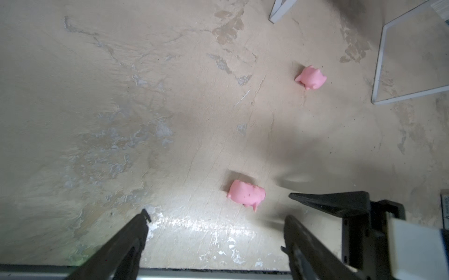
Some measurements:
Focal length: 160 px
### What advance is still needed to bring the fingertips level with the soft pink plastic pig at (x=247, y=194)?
0.080 meters along the approach axis.

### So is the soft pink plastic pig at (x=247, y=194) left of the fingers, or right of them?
Right.

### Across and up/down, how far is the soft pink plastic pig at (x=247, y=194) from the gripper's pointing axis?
Go 0.040 meters to the right and 0.059 meters down.

